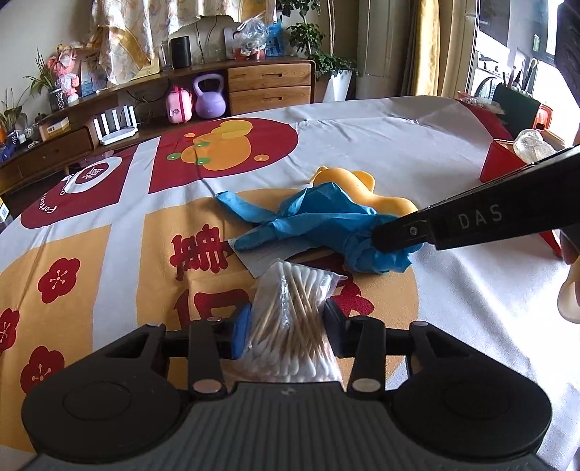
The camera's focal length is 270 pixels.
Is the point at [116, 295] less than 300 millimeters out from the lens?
yes
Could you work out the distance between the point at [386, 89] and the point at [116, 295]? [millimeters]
approx 1830 millimeters
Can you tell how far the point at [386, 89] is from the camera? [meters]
Maybe 1.478 meters.
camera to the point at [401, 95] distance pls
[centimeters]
That's 146.9 centimeters.
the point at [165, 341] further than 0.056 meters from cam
yes
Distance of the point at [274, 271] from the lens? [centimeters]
I'd say 14.7 centimeters.
